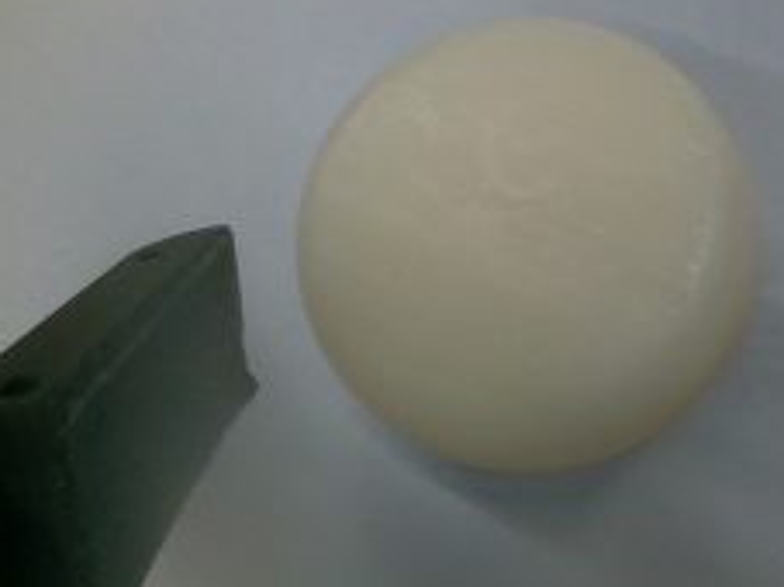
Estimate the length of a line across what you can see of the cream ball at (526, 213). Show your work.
Physical span: about 6.6 cm
Endpoints: (526, 18), (526, 471)
Span in pixels = 471 - 18 = 453 px
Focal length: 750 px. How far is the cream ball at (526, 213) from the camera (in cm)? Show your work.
Depth = focal length * physical span / span in pixels = 750 * 6.6 / 453 = 10.9 cm
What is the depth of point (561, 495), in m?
0.124
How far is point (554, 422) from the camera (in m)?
0.098
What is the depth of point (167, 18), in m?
0.168
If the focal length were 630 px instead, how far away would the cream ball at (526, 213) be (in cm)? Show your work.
Depth = focal length * physical span / span in pixels = 630 * 6.6 / 453 = 9.2 cm
